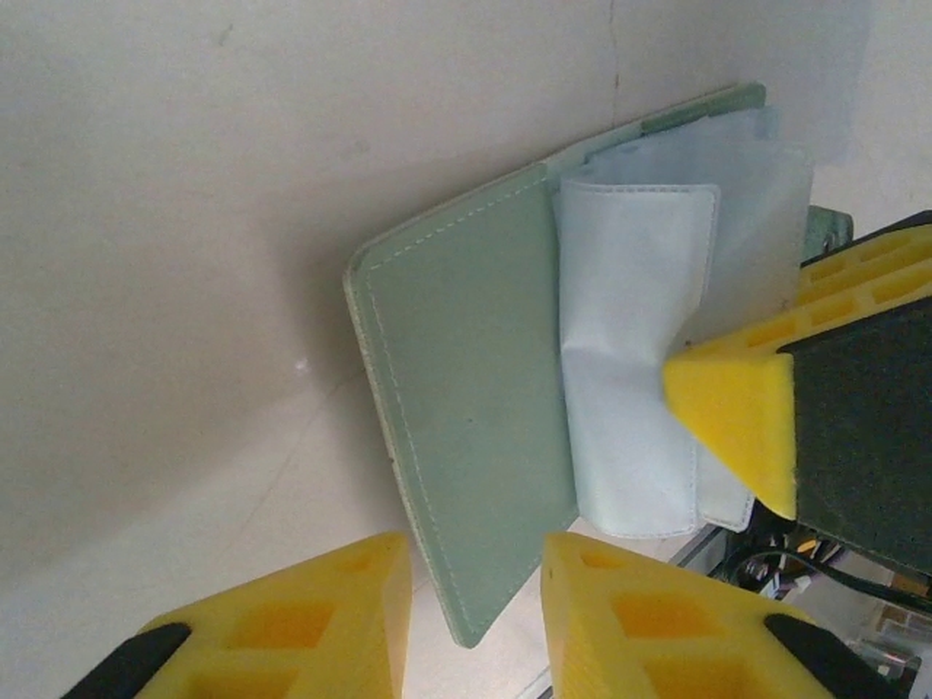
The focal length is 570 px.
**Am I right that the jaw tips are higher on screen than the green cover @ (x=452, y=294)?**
no

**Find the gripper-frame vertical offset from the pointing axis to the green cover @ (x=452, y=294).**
up: 3.0 cm

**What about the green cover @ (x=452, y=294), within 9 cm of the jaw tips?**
yes

